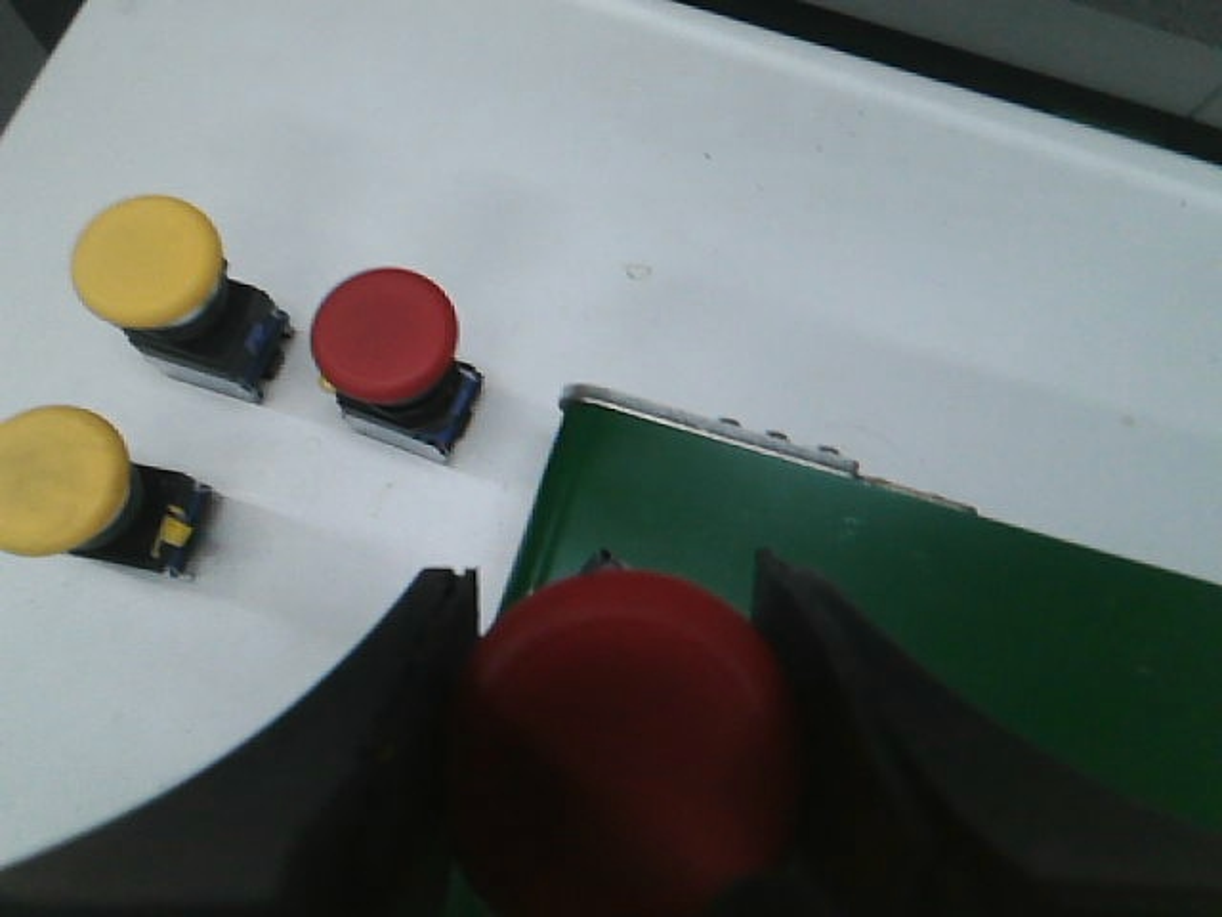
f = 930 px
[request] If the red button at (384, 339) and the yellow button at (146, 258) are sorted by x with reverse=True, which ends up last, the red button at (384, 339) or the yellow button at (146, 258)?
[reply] The yellow button
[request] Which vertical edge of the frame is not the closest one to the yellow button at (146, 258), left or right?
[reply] Right
